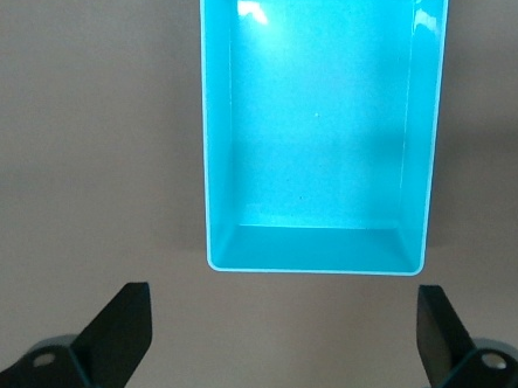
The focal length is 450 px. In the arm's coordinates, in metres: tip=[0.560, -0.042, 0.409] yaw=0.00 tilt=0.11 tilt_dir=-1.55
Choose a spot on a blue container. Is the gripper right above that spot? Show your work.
Blue container: pixel (320, 122)
Where the gripper would land: (303, 124)
Offset right in the image ≈ 0.023 m
Offset up in the image ≈ 0.002 m
Image right, in the arm's axes = (cos(yaw), sin(yaw)) = (cos(0.00), sin(0.00)) = (1.000, 0.000)
Image up, in the arm's axes = (-sin(yaw), cos(yaw)) = (0.000, 1.000)
Move = offset right × image right + offset up × image up = 0.023 × (1.000, 0.000) + 0.002 × (0.000, 1.000) = (0.023, 0.002) m
New position = tip + move = (0.560, -0.042) + (0.023, 0.002) = (0.583, -0.040) m
Length of the move = √(0.023² + 0.002²) = 0.023 m
Lined up (within 0.02 m)? 0.023 ≥ 0.02, so no
